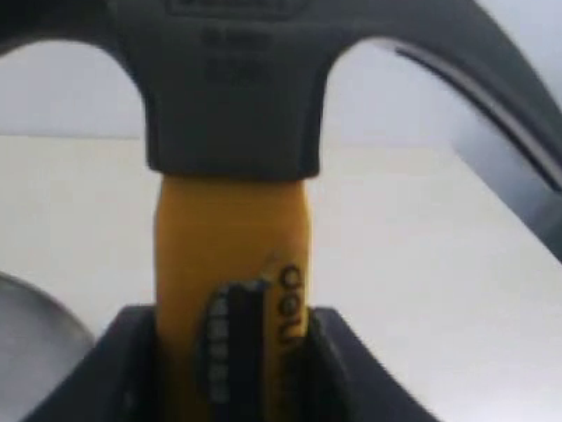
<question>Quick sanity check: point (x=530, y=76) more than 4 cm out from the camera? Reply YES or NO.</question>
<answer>YES</answer>
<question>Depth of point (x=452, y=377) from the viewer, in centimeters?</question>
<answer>about 68.8 cm</answer>
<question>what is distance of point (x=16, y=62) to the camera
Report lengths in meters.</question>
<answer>about 0.549 m</answer>
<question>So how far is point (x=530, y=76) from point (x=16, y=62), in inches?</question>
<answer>about 20.8 in</answer>
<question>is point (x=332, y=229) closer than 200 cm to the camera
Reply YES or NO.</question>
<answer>YES</answer>
